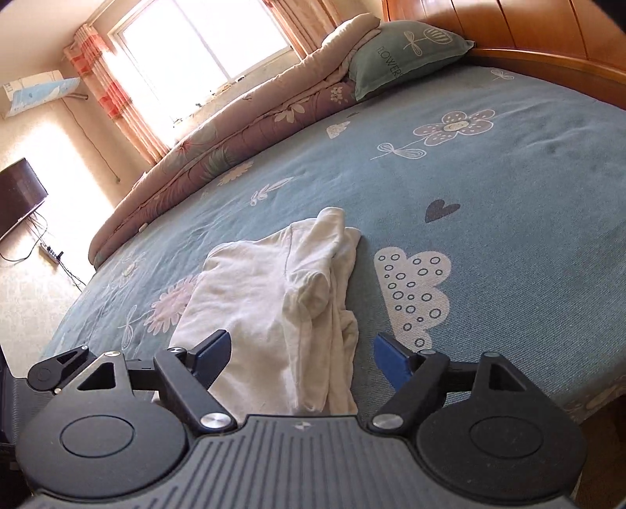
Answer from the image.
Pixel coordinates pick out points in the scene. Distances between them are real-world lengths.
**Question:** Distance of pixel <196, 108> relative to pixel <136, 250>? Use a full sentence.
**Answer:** distance from pixel <136, 250> to pixel <196, 108> is roughly 205.9 cm

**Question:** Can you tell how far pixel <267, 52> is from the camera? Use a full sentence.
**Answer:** Pixel <267, 52> has a depth from the camera of 208.3 cm.

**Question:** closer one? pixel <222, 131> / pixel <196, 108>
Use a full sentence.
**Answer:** Pixel <222, 131> and pixel <196, 108> differ in depth, and the closer of them is pixel <222, 131>.

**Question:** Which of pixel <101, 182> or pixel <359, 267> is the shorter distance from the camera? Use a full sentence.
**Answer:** Pixel <101, 182> and pixel <359, 267> differ in depth, and the closer of them is pixel <359, 267>.

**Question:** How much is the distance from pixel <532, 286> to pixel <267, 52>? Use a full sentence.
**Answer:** The vector from pixel <532, 286> to pixel <267, 52> has a length of 278.5 cm.

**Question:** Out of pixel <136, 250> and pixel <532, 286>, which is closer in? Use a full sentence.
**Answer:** Comparing how far pixel <136, 250> and pixel <532, 286> are from the camera, the nearer is pixel <532, 286>.

